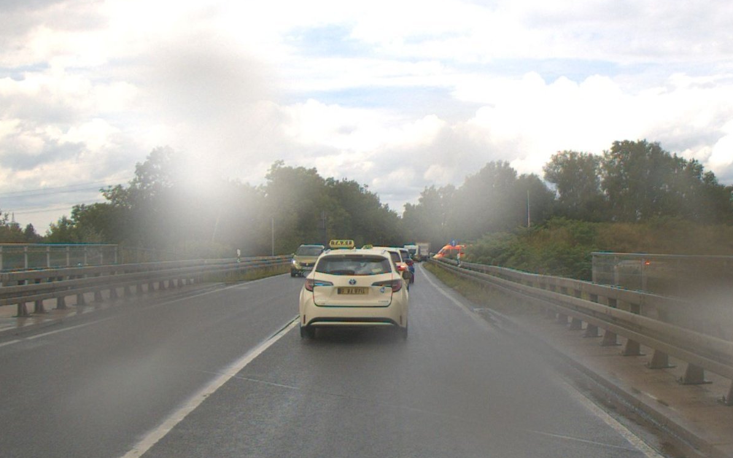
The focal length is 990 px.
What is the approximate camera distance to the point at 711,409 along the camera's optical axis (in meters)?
8.71

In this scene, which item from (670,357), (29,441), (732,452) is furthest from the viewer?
(670,357)

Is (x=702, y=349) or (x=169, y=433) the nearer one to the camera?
(x=169, y=433)

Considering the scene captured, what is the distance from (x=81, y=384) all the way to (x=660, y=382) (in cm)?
611

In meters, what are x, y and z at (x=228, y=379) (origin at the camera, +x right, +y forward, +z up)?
(-1.54, 11.06, -1.60)

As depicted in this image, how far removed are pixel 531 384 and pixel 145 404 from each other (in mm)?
4275

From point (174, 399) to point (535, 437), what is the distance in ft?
12.1

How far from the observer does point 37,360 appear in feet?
41.9

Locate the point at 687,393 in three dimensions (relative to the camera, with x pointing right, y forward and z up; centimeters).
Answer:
(312, 953, -153)

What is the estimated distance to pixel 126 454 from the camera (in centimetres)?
718

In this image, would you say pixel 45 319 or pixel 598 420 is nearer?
pixel 598 420

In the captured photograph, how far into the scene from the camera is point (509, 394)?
10.2 meters

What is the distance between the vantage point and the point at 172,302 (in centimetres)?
2584

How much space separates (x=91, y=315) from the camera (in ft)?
67.6

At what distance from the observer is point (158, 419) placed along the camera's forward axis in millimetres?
8554

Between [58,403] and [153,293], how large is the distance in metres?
19.5

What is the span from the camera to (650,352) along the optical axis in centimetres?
1295

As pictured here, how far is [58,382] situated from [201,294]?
19.2 m

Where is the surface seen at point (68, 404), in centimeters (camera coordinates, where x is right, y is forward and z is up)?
(-279, 939, -157)

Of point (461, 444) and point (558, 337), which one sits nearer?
point (461, 444)

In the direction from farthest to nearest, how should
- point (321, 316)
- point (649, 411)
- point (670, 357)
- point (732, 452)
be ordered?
point (321, 316), point (670, 357), point (649, 411), point (732, 452)

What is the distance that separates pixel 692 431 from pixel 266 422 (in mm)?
3560

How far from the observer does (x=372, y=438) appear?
778 centimetres
